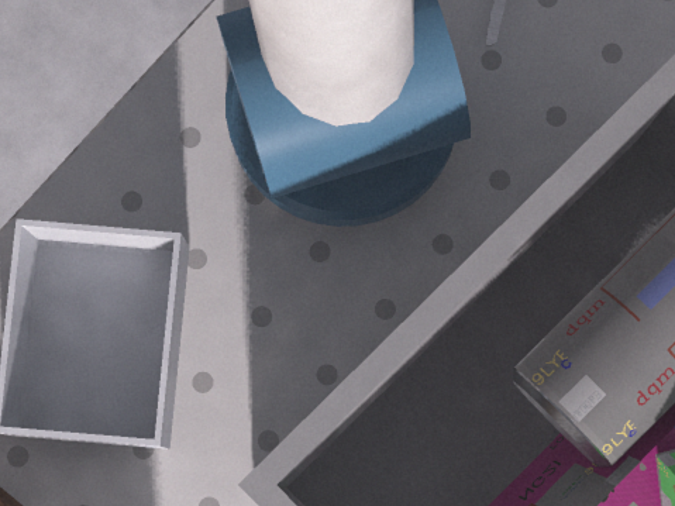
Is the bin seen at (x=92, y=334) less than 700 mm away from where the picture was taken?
No.

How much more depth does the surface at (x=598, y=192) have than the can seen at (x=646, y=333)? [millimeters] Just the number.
191

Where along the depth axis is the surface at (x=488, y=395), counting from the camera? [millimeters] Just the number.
1150

